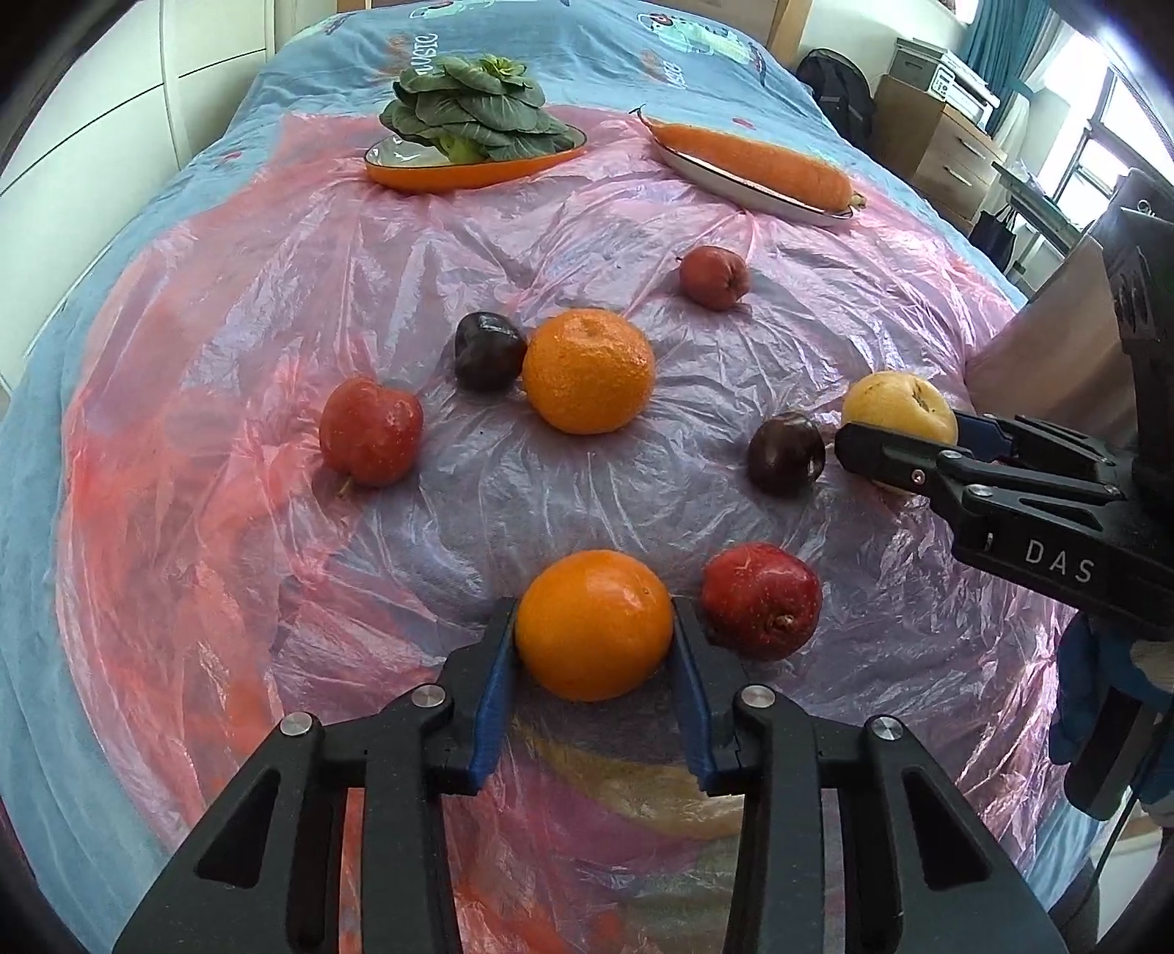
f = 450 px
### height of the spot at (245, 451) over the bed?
18 millimetres

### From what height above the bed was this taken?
124 millimetres

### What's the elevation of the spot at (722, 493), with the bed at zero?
0 millimetres

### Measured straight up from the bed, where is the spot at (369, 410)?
22 millimetres

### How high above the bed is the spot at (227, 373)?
15 millimetres

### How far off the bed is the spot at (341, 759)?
45 millimetres

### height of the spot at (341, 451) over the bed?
17 millimetres

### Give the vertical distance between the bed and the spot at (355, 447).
18 millimetres

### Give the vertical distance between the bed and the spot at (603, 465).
0 millimetres

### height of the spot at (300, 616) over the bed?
16 millimetres

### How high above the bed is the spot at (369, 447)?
17 millimetres

